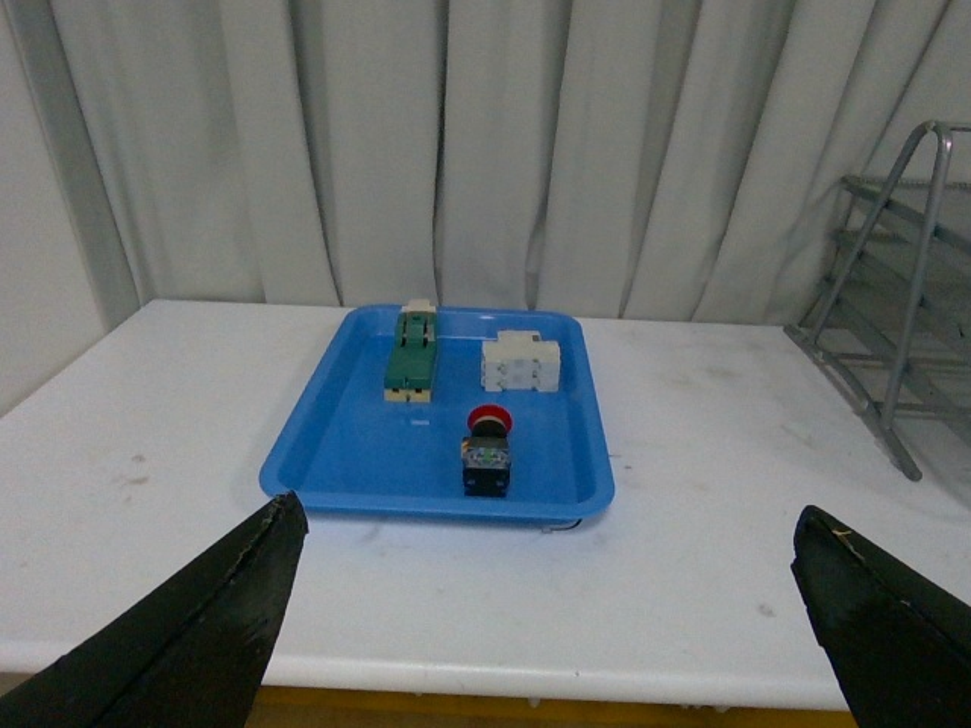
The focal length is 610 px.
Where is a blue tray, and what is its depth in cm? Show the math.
Position in the image: (355, 454)
Edge pixels: (296, 404), (600, 421)
Span in pixels = sqrt((600 - 296)**2 + (421 - 404)**2) = 304 px
Actual span ~ 26.2 cm
Depth = focal length * actual span / span in pixels = 610 * 26.2 / 304 = 52.6 cm
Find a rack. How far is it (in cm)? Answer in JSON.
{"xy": [868, 310], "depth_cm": 61.8}
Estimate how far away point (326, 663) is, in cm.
35.3
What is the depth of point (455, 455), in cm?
51.9
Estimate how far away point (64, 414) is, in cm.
55.2
